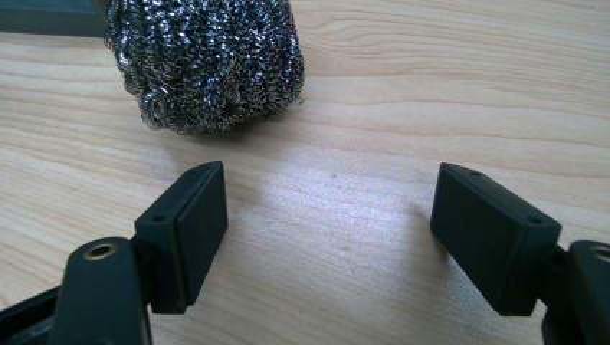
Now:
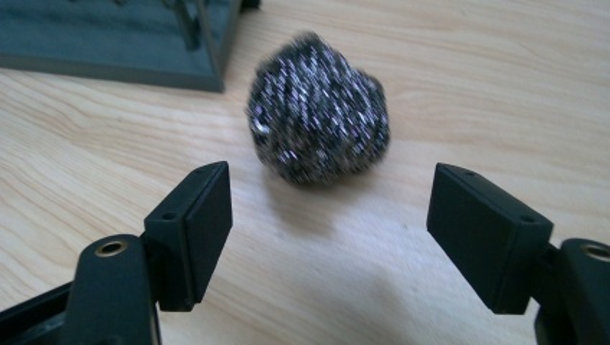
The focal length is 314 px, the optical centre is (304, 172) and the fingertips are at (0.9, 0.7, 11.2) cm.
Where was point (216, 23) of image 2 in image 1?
out of view
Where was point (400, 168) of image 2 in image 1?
[326, 109]
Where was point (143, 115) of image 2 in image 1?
[3, 74]
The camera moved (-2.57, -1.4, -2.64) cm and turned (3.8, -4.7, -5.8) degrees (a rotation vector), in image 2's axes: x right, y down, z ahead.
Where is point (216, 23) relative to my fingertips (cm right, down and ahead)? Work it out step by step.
Match in image 1: out of view, so can't triangulate
Depth by eye ≈ 18.1 cm
Right of the camera = (x - centre x) × depth / focal length = (216 - 304) × 18.1 / 314 = -5.1 cm
Down from the camera = (y - centre y) × depth / focal length = (23 - 172) × 18.1 / 314 = -8.6 cm
From the fingertips = (right, down, depth) - fingertips = (-5.1, -8.6, 18.1) - (0.9, 0.7, 11.2) = (-6.0, -9.3, 6.9) cm
Between the fingers? no
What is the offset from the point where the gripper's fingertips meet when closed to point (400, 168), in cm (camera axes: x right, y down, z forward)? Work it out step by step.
Match in image 1: (326, 109)
Lens distortion: small
Corrected for the turn = (326, 109) rotated by (-3.8, 4.7, 5.8) degrees = (357, 134)
Shift in x = 357 - 400 = -43 px
Pixels from centre = 357 - 304 = 53 px
Depth = (focal length × move right - pixels from centre × move ahead) / shift = (314 × (-2.57) - 53 × (-2.64)) / (-43) = (-806.98 - (-139.92)) / (-43) = -667.06 / (-43) = 15.5 cm
Right of the camera = (x - centre x) × depth / focal length = (400 - 304) × 15.5 / 314 = 4.7 cm
Down from the camera = (y - centre y) × depth / focal length = (168 - 172) × 15.5 / 314 = -0.2 cm
From the fingertips = (right, down, depth) - fingertips = (4.7, -0.2, 15.5) - (0.9, 0.7, 11.2) = (3.8, -0.9, 4.3) cm
Between the fingers? no
